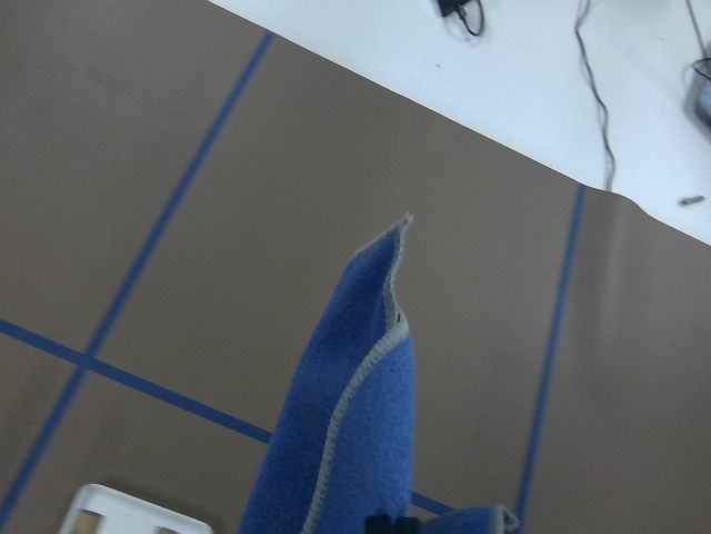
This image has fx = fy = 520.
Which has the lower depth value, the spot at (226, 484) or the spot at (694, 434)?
The spot at (226, 484)

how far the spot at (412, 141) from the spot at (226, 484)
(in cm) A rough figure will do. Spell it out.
Forty centimetres

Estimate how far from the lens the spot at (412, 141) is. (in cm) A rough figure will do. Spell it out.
Fifty-eight centimetres

